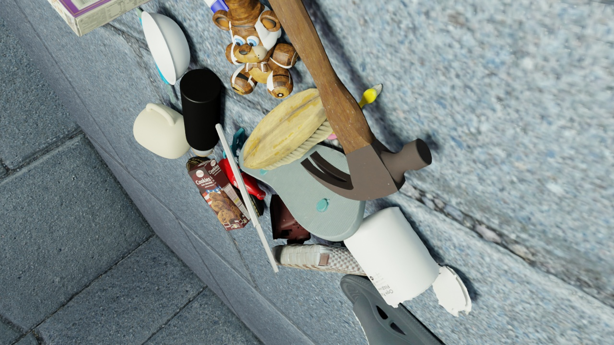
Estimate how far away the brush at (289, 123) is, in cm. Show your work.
Edge pixels: (243, 163), (320, 98)
Real size parallel to the image plane ~ 12.0 cm
Size in pixels = sqrt((320 - 243)**2 + (163 - 98)**2) = 101 px
Focal length ~ 440 px
Distance = focal length * real size / size in pixels = 440 * 12.0 / 101 = 52.3 cm
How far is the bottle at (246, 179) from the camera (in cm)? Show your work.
Edge pixels: (218, 163), (265, 196)
Real size parallel to the image plane ~ 10.9 cm
Size in pixels = sqrt((265 - 218)**2 + (196 - 163)**2) = 57 px
Distance = focal length * real size / size in pixels = 440 * 10.9 / 57 = 84.1 cm
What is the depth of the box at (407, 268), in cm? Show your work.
Edge pixels: (368, 216), (457, 316)
Real size parallel to the image plane ~ 15.9 cm
Size in pixels = sqrt((457 - 368)**2 + (316 - 216)**2) = 134 px
Distance = focal length * real size / size in pixels = 440 * 15.9 / 134 = 52.2 cm
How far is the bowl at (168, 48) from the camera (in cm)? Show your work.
Edge pixels: (144, 11), (174, 85)
Real size parallel to the image plane ~ 12.0 cm
Size in pixels = sqrt((174 - 144)**2 + (85 - 11)**2) = 80 px
Distance = focal length * real size / size in pixels = 440 * 12.0 / 80 = 66.0 cm
